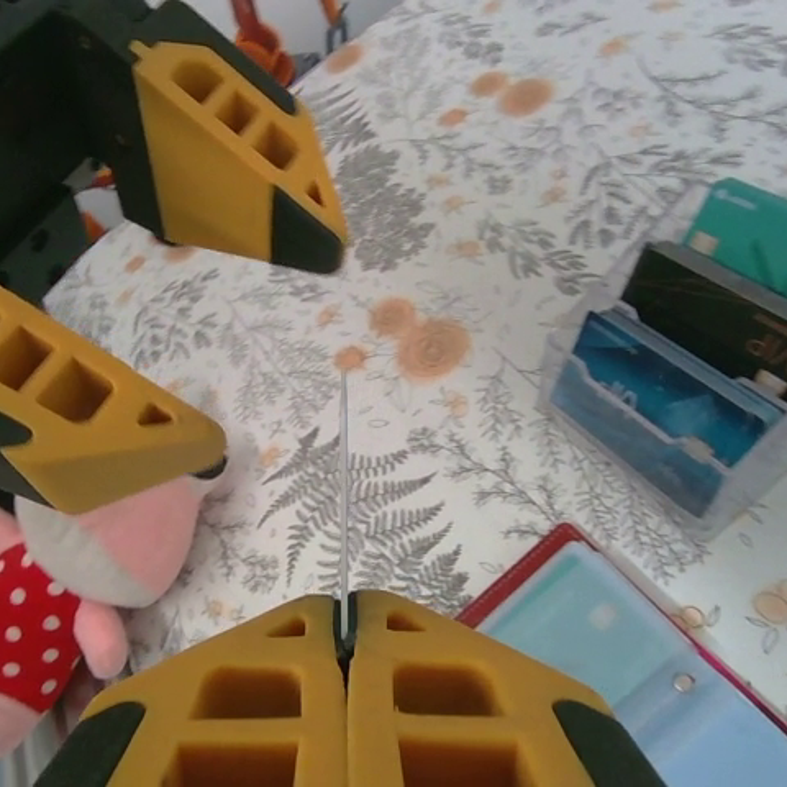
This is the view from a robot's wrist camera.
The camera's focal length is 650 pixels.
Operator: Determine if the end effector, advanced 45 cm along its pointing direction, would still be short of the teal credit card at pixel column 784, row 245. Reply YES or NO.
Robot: NO
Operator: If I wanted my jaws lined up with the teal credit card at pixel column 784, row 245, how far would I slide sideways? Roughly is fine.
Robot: Right by 18 cm
